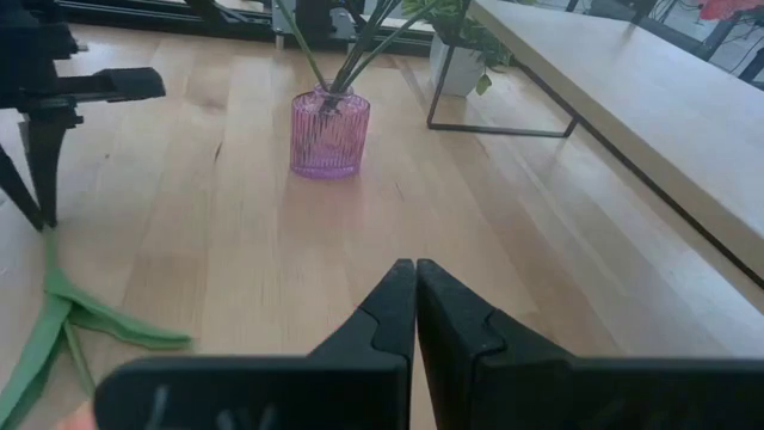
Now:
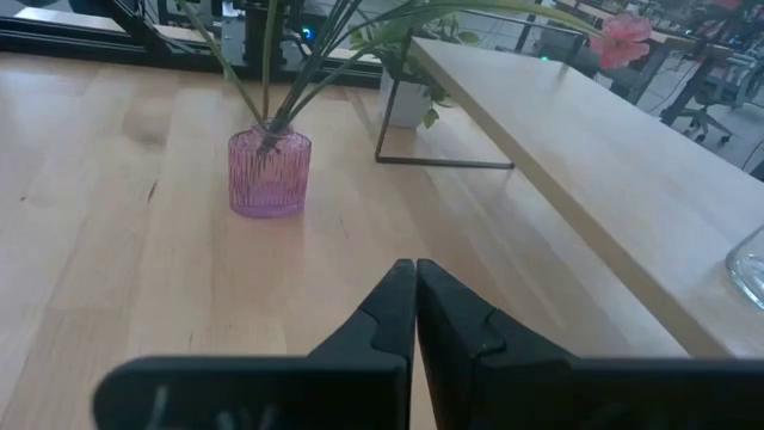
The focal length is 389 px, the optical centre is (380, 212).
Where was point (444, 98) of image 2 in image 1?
[497, 64]
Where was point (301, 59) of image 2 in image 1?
[351, 27]
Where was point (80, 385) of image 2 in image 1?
[170, 320]
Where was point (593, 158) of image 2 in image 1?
[671, 114]
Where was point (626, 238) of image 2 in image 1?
[713, 190]
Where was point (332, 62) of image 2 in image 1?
[384, 31]
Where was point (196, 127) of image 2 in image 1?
[253, 93]
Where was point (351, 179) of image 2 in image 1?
[404, 145]
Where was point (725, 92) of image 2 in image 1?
out of view
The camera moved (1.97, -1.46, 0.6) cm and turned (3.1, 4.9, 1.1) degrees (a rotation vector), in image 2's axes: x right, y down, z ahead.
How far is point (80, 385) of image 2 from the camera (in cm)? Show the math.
In image 1: (170, 320)
Lens distortion: small
Without the rotation = (170, 320) rotated by (-3.1, -4.9, -1.1) degrees = (123, 354)
Shift in x = 123 - 80 = 43 px
Pixels from centre = 123 - 380 = -257 px
Depth = (focal length · move right - pixels from centre · move ahead) / shift = (389 · 1.97 - (-257) · 0.6) / 43 = (766.33 - (-154.2)) / 43 = 920.53 / 43 = 21.4 cm
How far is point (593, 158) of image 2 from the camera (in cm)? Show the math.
In image 1: (671, 114)
Lens distortion: small
Without the rotation = (671, 114) rotated by (-3.1, -4.9, -1.1) degrees = (618, 136)
Shift in x = 618 - 593 = 25 px
Pixels from centre = 618 - 380 = 238 px
Depth = (focal length · move right - pixels from centre · move ahead) / shift = (389 · 1.97 - 238 · 0.6) / 25 = (766.33 - 142.8) / 25 = 623.53 / 25 = 24.9 cm
